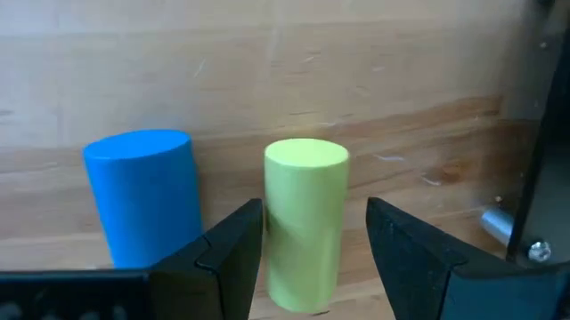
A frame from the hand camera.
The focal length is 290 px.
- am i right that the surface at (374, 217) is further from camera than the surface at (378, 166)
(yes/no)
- No
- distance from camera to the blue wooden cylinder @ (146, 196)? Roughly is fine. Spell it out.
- Nine centimetres
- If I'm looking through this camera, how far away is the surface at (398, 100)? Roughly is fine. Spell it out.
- Twelve centimetres
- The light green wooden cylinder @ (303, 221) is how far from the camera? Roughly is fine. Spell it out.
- Ten centimetres
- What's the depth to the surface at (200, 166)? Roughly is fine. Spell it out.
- Eleven centimetres
